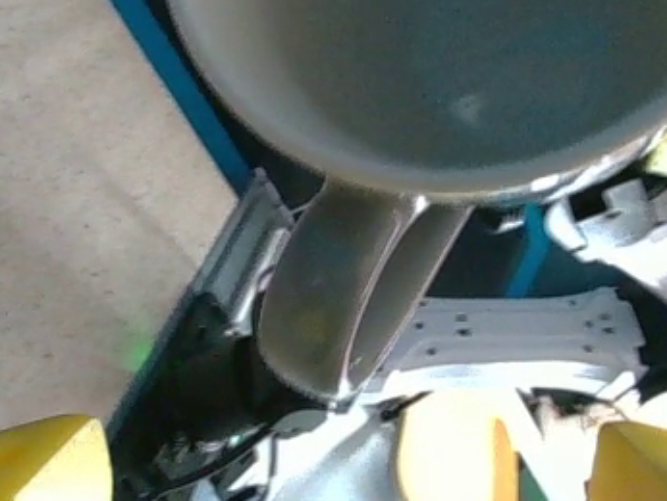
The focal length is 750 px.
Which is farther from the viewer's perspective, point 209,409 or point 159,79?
point 159,79

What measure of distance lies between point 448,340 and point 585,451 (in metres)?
1.055

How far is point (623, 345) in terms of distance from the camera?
18.99 inches

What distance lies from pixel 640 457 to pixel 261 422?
1.386 feet

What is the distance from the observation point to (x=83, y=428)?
88 millimetres

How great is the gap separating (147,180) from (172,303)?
10.3 centimetres

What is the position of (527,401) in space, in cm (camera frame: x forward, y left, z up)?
(132.5, -33.6, -26.0)

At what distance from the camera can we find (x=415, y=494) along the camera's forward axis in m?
0.800

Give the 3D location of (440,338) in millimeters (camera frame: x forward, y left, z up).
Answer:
(472, -66, -54)

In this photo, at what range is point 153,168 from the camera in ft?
2.024

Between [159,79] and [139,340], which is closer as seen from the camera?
[139,340]

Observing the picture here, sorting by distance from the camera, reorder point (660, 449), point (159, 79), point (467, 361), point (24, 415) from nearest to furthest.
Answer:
point (660, 449) < point (24, 415) < point (467, 361) < point (159, 79)

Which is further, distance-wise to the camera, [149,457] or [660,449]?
[149,457]

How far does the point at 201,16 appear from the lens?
0.098 m

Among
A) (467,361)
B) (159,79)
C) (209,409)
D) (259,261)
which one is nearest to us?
(467,361)

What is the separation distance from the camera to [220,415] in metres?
0.496

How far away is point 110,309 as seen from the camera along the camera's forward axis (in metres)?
0.514

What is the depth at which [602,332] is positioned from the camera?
1.600 ft

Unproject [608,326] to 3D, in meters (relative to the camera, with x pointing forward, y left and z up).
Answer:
(0.490, -0.178, -0.049)

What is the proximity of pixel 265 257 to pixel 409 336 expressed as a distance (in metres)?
0.291

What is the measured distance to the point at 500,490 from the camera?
102.6 cm

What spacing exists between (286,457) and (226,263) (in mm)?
172

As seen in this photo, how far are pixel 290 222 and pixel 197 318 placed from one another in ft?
0.812
